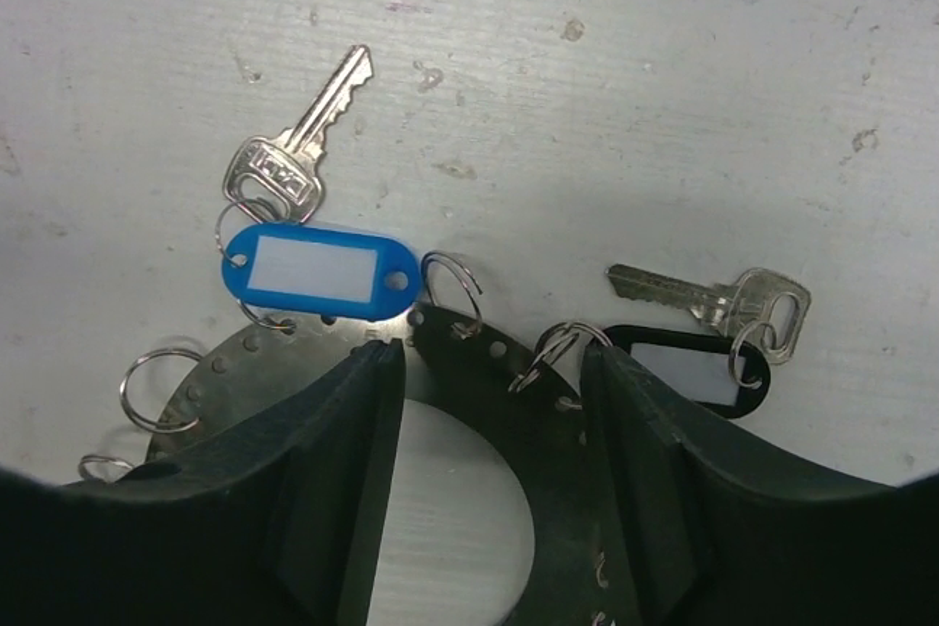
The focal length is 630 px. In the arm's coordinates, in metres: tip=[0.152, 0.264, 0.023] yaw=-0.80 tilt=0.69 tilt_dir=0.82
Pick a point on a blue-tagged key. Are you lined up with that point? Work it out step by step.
Blue-tagged key: pixel (317, 273)
Where the gripper would land if it went straight down: (494, 333)
Offset right in the picture ≈ -0.045 m
Offset up in the picture ≈ 0.016 m
Picture right, in the arm's axes = (cos(yaw), sin(yaw)) = (cos(-0.80), sin(-0.80)) = (0.697, -0.717)
Picture up, in the arm's axes = (-sin(yaw), cos(yaw)) = (0.717, 0.697)
Move = offset right × picture right + offset up × picture up = -0.045 × (0.697, -0.717) + 0.016 × (0.717, 0.697) = (-0.020, 0.043) m
Goal = tip + move = (0.152, 0.264) + (-0.020, 0.043) = (0.132, 0.307) m
Length of the move = √((-0.020)² + 0.043²) = 0.047 m
Lined up (within 0.02 m)? 0.047 ≥ 0.02, so no
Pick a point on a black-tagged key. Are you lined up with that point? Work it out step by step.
Black-tagged key: pixel (706, 366)
Where the gripper would land if it went straight down: (494, 333)
Offset right in the picture ≈ 0.055 m
Offset up in the picture ≈ -0.009 m
Picture right, in the arm's axes = (cos(yaw), sin(yaw)) = (cos(-0.80), sin(-0.80)) = (0.697, -0.717)
Picture up, in the arm's axes = (-sin(yaw), cos(yaw)) = (0.717, 0.697)
Move = offset right × picture right + offset up × picture up = 0.055 × (0.697, -0.717) + (-0.009) × (0.717, 0.697) = (0.032, -0.046) m
Goal = tip + move = (0.152, 0.264) + (0.032, -0.046) = (0.184, 0.218) m
Length of the move = √(0.032² + (-0.046)²) = 0.056 m
Lined up (within 0.02 m)? 0.056 ≥ 0.02, so no
